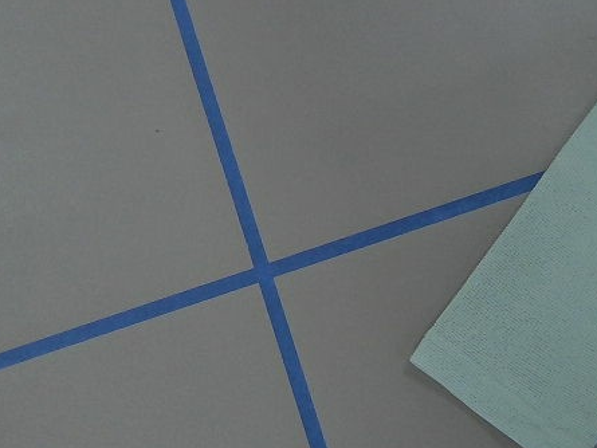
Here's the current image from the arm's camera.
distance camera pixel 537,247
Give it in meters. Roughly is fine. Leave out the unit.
0.39
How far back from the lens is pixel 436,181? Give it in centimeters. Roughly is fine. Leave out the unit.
40
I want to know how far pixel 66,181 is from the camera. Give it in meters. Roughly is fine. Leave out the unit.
0.42
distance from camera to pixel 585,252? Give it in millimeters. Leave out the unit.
386
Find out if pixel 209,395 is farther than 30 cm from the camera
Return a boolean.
true
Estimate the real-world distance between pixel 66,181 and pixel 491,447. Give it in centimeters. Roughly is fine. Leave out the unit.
32
